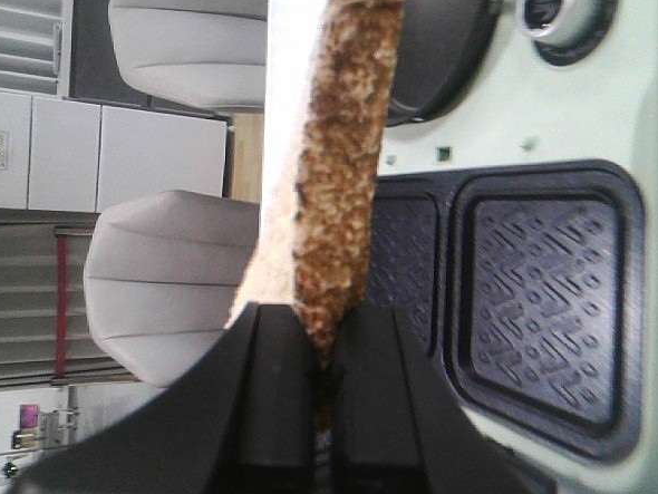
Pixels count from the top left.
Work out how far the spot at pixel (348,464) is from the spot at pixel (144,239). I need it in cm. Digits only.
141.1

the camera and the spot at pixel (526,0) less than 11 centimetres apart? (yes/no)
no

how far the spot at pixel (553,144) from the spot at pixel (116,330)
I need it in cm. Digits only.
134.7

